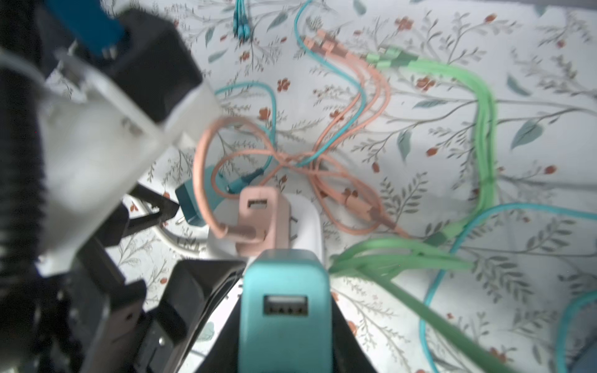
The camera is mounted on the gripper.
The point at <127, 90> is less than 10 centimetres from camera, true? yep
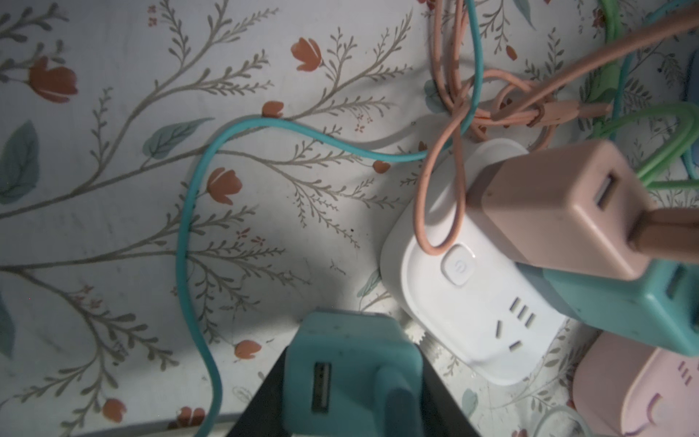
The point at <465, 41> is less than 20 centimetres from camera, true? yep
